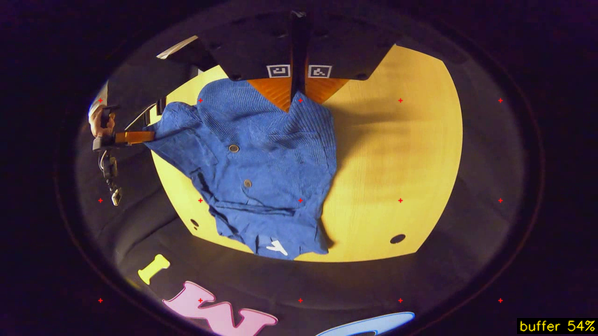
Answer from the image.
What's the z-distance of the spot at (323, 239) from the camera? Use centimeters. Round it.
About 36 centimetres
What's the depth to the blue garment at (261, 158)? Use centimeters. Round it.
About 31 centimetres
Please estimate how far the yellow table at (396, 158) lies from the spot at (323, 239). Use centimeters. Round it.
About 30 centimetres
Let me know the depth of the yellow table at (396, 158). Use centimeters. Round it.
About 27 centimetres
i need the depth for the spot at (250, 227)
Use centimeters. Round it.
About 40 centimetres
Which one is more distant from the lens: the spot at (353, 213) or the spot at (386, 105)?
The spot at (353, 213)
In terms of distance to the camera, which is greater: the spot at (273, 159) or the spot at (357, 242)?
The spot at (357, 242)
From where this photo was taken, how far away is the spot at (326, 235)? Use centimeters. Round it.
About 38 centimetres
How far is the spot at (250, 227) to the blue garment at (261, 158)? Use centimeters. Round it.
About 26 centimetres
